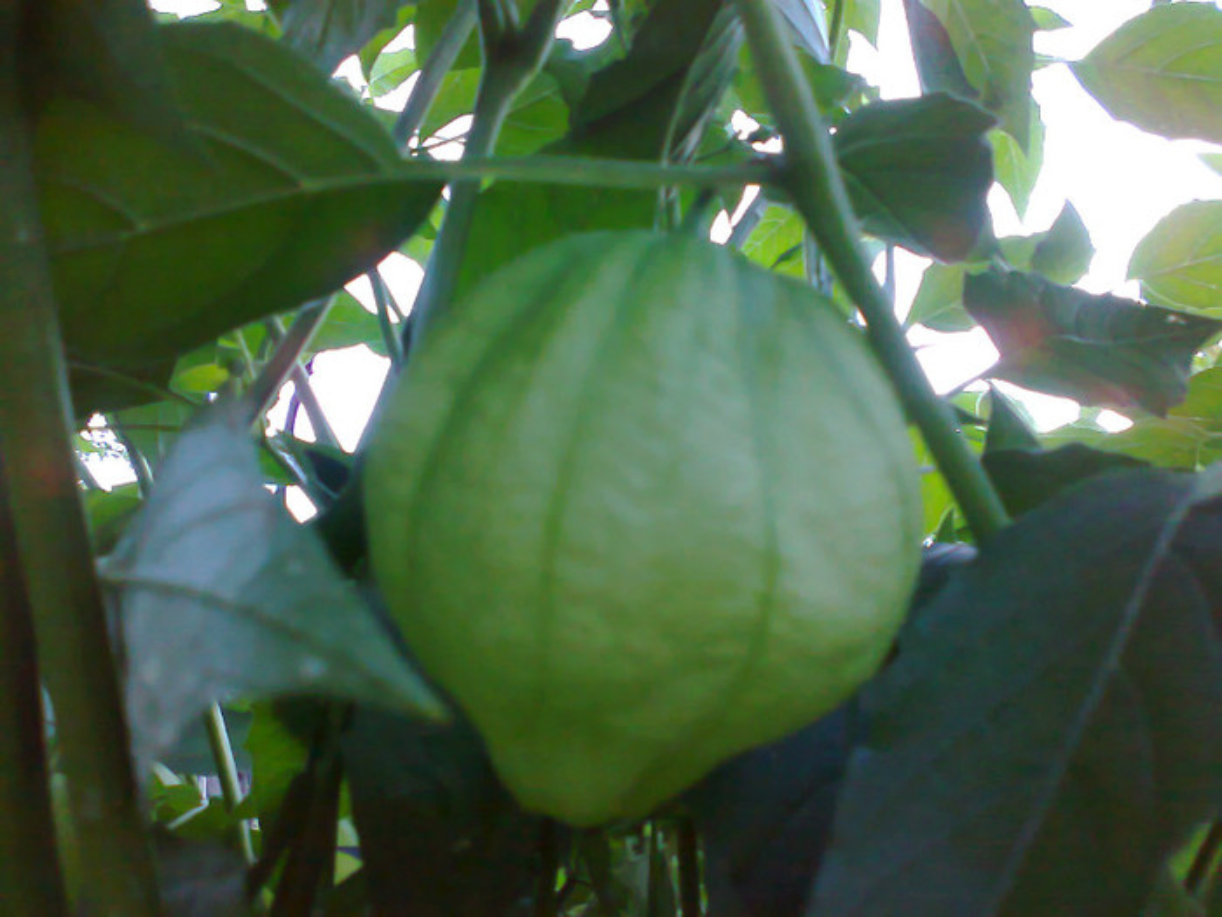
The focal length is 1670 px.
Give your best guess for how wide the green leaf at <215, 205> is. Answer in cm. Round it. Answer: About 3 cm.
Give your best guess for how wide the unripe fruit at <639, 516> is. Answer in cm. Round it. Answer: About 4 cm.
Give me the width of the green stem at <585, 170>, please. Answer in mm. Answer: About 2 mm.
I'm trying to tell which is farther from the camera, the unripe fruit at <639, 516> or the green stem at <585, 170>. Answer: The green stem.
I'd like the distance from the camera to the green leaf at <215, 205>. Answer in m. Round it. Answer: About 0.13 m.
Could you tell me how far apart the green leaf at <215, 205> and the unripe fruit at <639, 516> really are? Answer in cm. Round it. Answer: About 5 cm.
